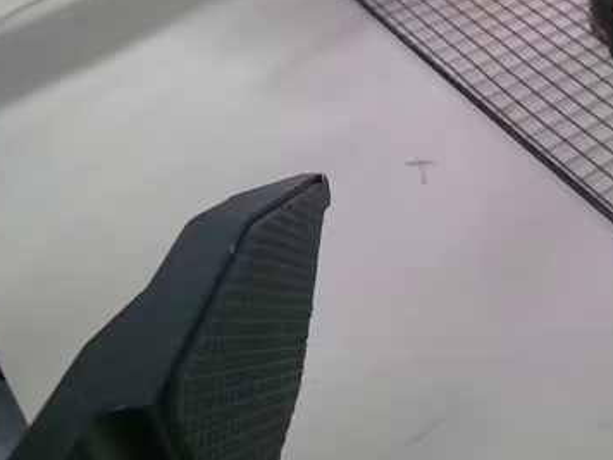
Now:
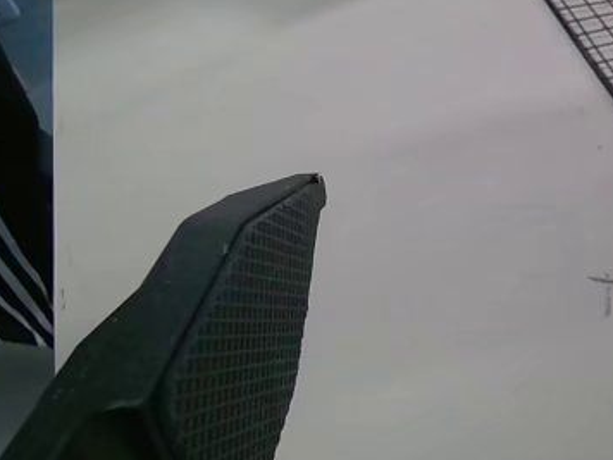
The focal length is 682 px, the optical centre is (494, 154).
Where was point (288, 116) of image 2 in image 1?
[131, 105]
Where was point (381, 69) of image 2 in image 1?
[204, 54]
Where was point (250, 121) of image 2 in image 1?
[97, 116]
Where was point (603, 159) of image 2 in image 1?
[401, 83]
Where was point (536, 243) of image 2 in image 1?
[361, 150]
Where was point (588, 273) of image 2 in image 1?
[404, 161]
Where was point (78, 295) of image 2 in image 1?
out of view
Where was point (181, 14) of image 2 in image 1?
out of view
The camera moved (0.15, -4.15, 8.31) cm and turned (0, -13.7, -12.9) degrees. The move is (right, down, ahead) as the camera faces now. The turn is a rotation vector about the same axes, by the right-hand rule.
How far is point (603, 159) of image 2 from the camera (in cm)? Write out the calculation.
In image 1: (401, 83)
Lens distortion: small
With the camera's turn undone = (401, 83) rotated by (0, 13.7, 12.9) degrees = (582, 82)
Shift in y = 82 - 159 = -77 px
Pixels from centre = 82 - 154 = -72 px
Depth = (focal length × move down - pixels from centre × move ahead) / shift = (682 × (-4.15) - (-72) × 8.31) / (-77) = (-2830.3 - (-598.32)) / (-77) = -2231.98 / (-77) = 29.0 cm
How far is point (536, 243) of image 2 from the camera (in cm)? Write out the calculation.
In image 1: (361, 150)
Lens distortion: small
With the camera's turn undone = (361, 150) rotated by (0, 13.7, 12.9) degrees = (529, 139)
Shift in y = 139 - 243 = -104 px
Pixels from centre = 139 - 154 = -15 px
Depth = (focal length × move down - pixels from centre × move ahead) / shift = (682 × (-4.15) - (-15) × 8.31) / (-104) = (-2830.3 - (-124.65)) / (-104) = -2705.65 / (-104) = 26.0 cm
